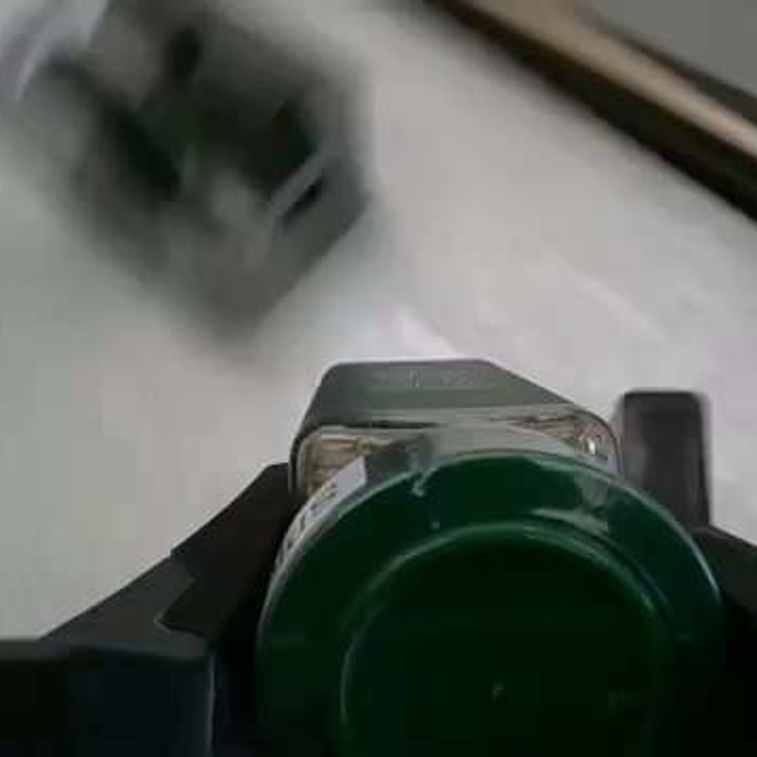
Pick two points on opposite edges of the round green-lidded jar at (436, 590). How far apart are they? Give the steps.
Real size: about 4.3 cm
Edges: (270, 590), (715, 590)
Size in the image = 715 - 270 = 445 px
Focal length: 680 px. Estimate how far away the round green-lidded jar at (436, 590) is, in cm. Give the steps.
Depth = focal length * real size / size in the image = 680 * 4.3 / 445 = 6.6 cm
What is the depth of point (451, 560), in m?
0.062
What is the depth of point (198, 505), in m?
0.367
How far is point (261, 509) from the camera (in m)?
0.088
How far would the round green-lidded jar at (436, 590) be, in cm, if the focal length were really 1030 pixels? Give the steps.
Depth = focal length * real size / size in the image = 1030 * 4.3 / 445 = 10.0 cm
